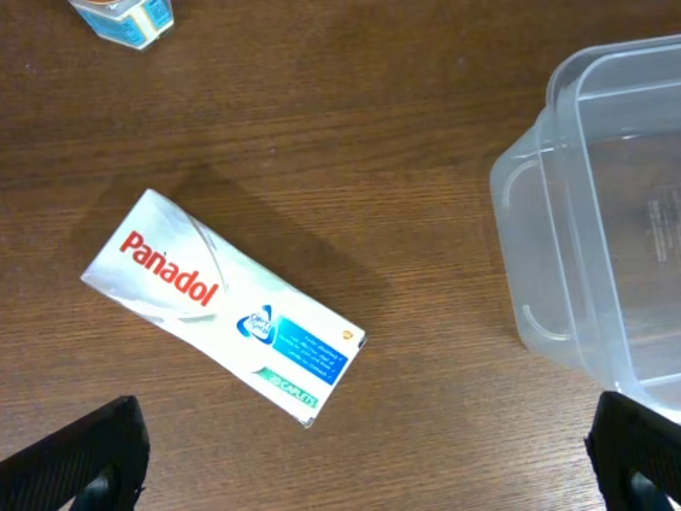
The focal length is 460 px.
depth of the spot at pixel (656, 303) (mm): 245
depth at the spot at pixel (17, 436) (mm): 228
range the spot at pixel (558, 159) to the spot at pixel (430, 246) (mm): 106
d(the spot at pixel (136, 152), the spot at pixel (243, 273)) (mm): 93
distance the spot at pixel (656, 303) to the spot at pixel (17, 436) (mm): 336
